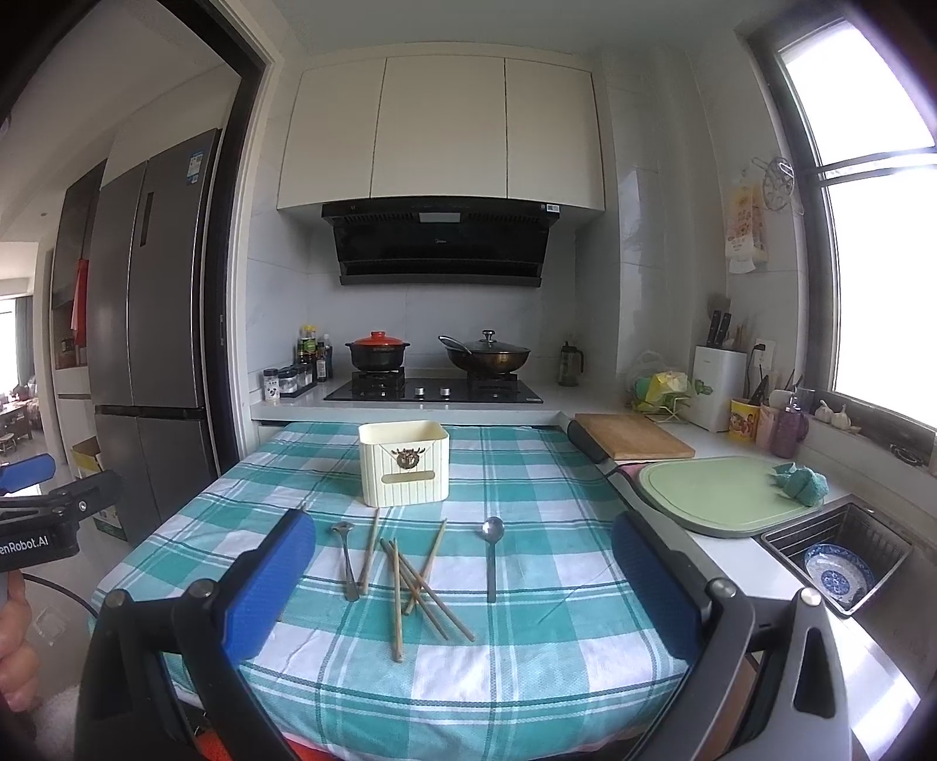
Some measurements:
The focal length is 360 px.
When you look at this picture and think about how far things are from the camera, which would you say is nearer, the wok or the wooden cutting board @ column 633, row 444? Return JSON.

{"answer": "wooden cutting board"}

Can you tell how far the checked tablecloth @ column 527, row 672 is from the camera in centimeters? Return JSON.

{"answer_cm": 29.1}

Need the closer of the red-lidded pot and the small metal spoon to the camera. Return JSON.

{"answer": "small metal spoon"}

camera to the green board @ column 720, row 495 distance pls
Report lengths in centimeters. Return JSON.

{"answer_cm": 49.5}

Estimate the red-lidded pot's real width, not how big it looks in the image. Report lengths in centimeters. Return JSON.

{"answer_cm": 20.6}

